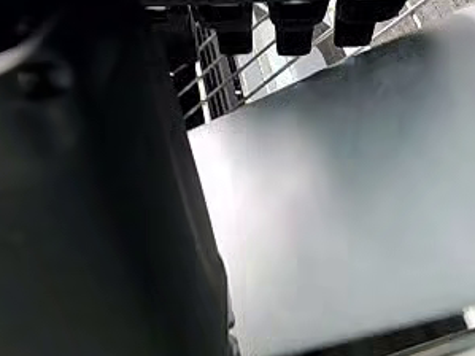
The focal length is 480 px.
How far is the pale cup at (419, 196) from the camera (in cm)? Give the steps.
Physical size ≈ 6.7 cm
Endpoints: (379, 45), (450, 313)
Size in the image = √((450 - 379)² + (313 - 45)²) = 277 px
Depth = focal length · physical size / size in the image = 480 · 6.7 / 277 = 11.6 cm
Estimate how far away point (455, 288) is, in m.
0.110
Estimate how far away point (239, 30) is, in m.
0.121
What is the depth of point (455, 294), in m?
0.110
